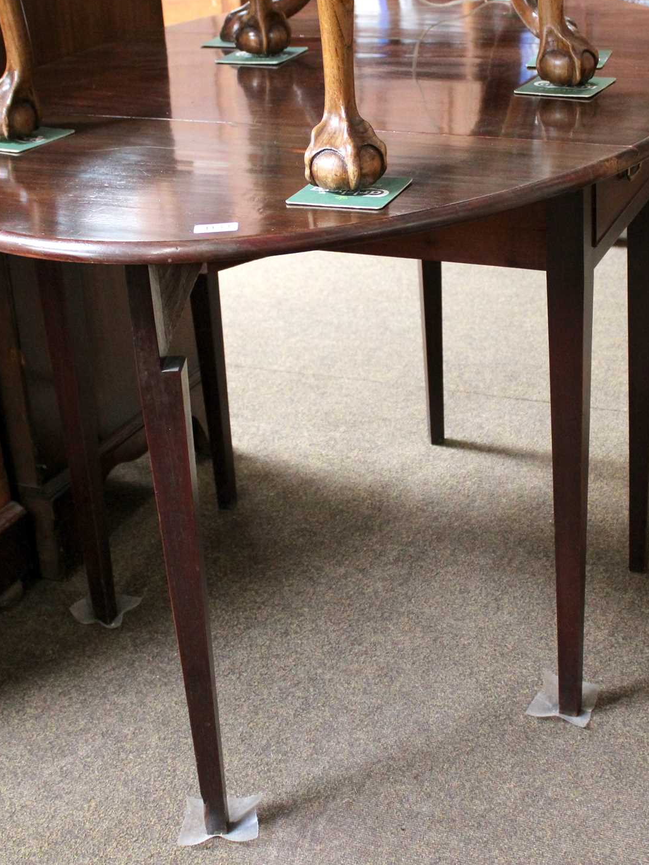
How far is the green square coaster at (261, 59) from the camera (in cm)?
149.0
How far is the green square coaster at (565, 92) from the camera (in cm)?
120.8
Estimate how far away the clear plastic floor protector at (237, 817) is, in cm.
123.5
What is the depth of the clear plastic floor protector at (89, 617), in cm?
160.5
